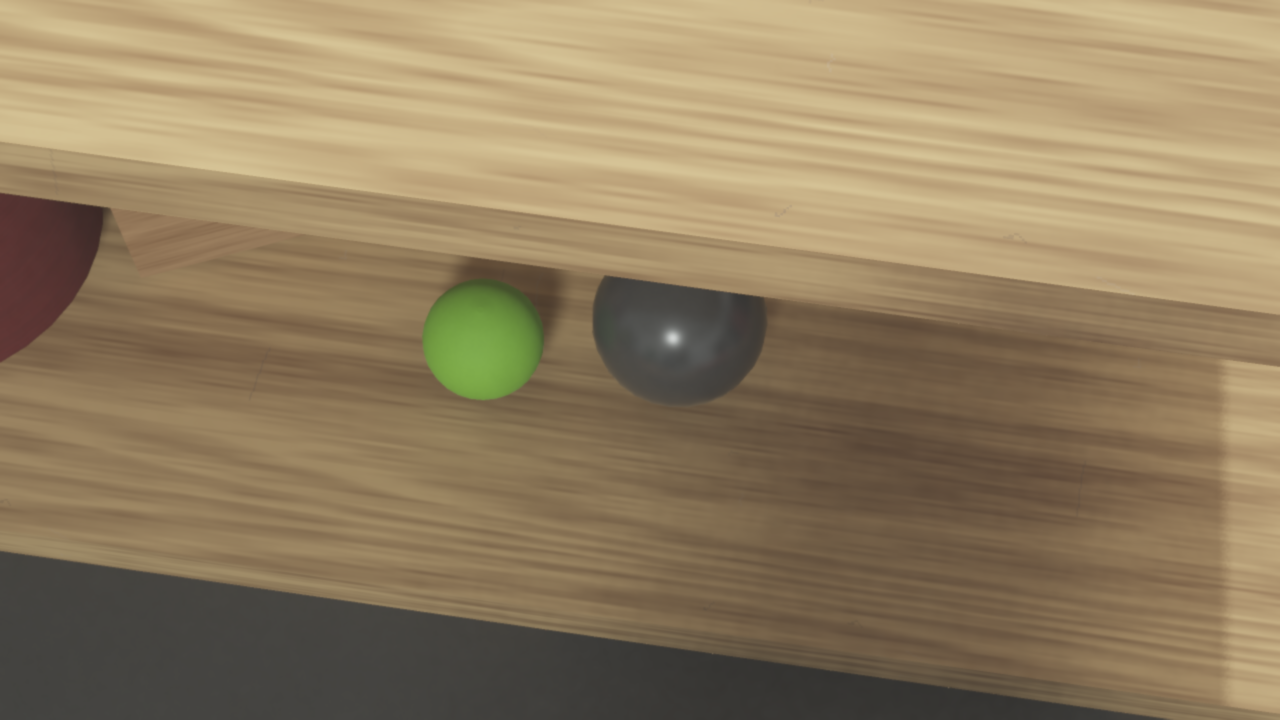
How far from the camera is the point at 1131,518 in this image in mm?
412

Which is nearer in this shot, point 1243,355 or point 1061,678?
point 1243,355

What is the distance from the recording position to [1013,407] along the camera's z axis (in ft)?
1.390

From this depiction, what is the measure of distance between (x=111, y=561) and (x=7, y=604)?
2.5cm

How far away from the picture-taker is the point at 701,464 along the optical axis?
1.360ft

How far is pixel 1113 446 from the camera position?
0.420 metres

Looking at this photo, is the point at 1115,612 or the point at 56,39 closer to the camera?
the point at 56,39

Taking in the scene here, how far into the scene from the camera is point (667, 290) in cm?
39.0

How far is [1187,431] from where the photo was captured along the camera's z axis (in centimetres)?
42.2

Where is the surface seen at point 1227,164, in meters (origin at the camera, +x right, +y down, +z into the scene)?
(0.084, -0.028, 0.258)

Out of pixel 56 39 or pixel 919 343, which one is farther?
pixel 919 343

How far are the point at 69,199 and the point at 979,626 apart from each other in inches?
8.79

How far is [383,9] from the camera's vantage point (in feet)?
0.874

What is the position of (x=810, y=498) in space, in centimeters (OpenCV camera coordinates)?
(3.9, 3.2, 41.2)

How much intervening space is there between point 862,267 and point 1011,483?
177mm

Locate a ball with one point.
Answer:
(676, 339)

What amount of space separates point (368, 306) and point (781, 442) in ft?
0.340

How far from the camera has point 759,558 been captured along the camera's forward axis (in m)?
0.404
